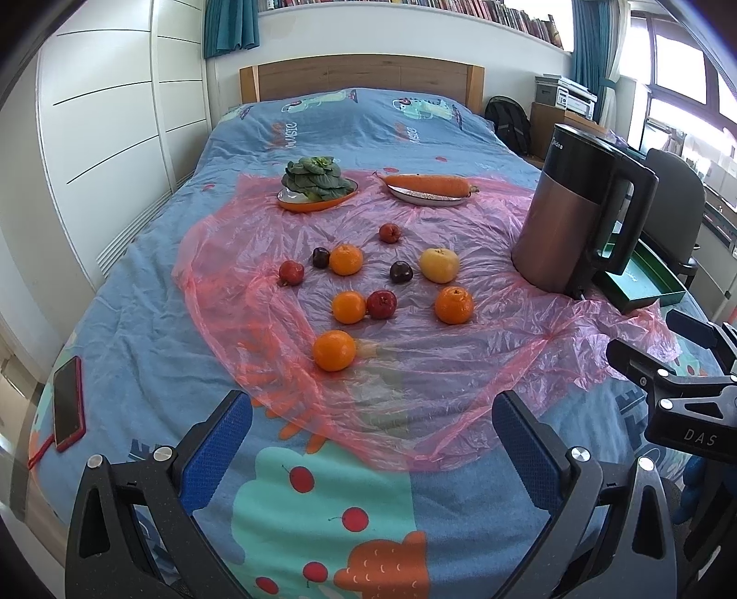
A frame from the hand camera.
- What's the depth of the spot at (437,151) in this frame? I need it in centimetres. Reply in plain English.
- The spot at (437,151) appears at a camera distance of 92.2 centimetres.
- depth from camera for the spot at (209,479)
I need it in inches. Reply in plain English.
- From the lens, the spot at (209,479) is about 2.7 inches away.
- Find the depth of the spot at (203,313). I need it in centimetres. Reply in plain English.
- The spot at (203,313) lies at roughly 30.6 centimetres from the camera.
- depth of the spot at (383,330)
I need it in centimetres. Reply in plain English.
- In camera coordinates, the spot at (383,330) has a depth of 30.8 centimetres.
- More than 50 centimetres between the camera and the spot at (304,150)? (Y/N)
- Y
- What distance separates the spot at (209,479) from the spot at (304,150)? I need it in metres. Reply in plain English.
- The distance from the spot at (209,479) to the spot at (304,150) is 1.105 metres.
